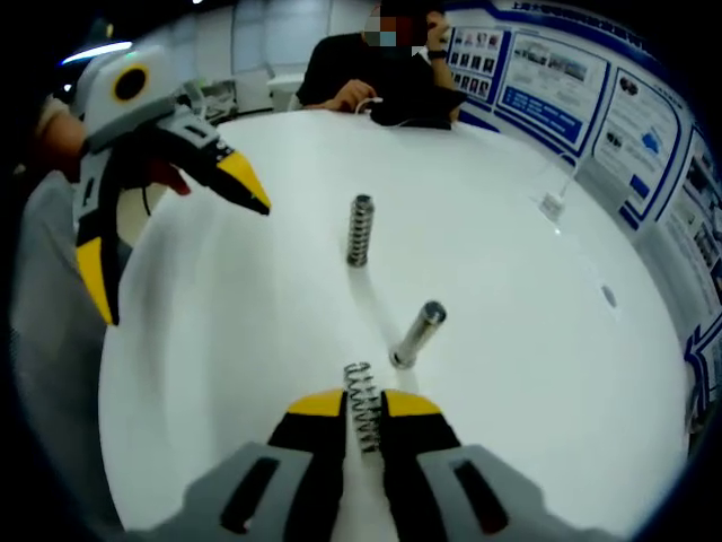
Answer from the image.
**Find the distance between the surface at x=433, y=180 and the camera. In mm, please. Digits only.**
295

**Give an estimate of the distance between the surface at x=178, y=216 and the spring at pixel x=359, y=383. In mm, please. Digits only.**
258

**Does the bare pin at pixel x=416, y=334 appear closer to the camera than the spring at pixel x=359, y=383 in this picture? Reply YES or NO.**
YES

